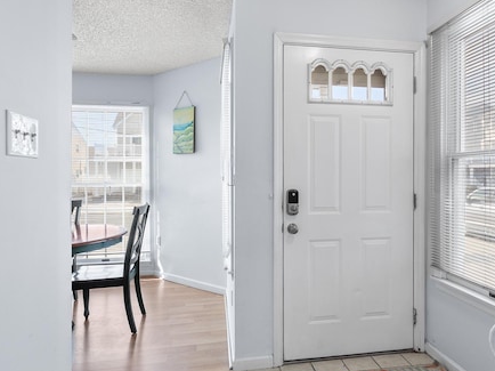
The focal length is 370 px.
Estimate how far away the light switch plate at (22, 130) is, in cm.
99.9
